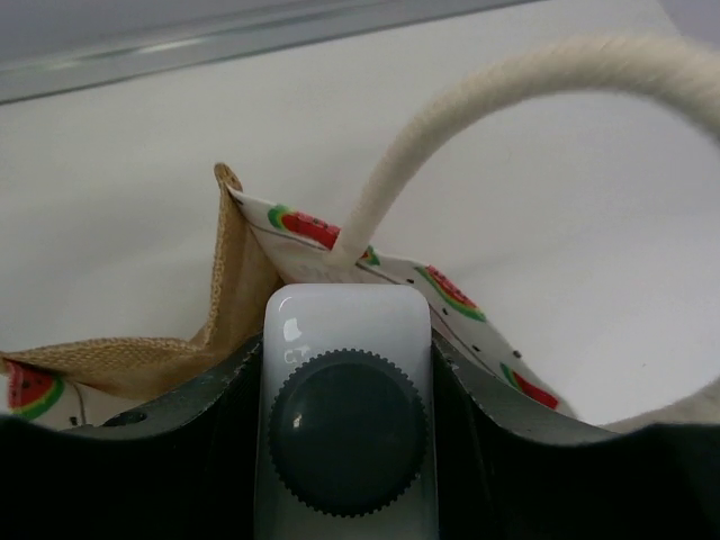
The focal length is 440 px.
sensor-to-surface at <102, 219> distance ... 312 millimetres
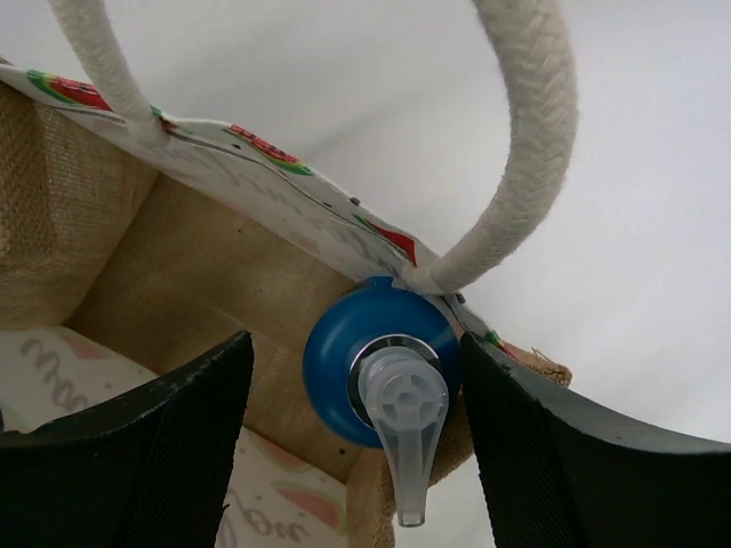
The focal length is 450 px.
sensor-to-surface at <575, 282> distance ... 308 millimetres
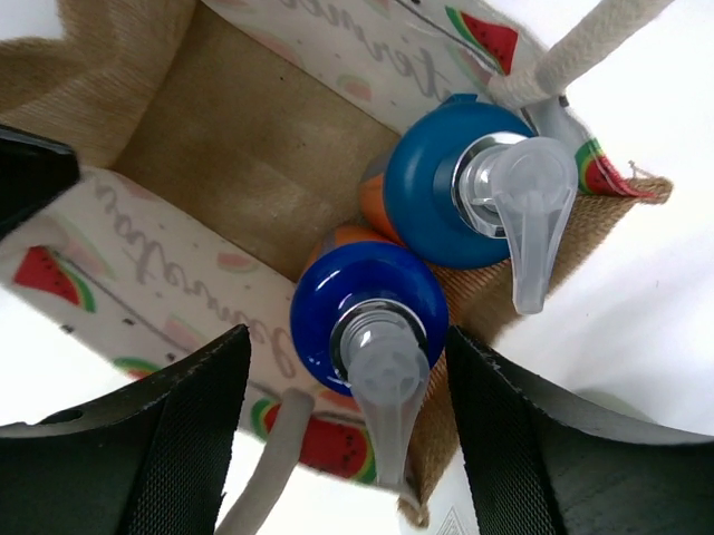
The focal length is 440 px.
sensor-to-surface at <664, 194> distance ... 127 millimetres
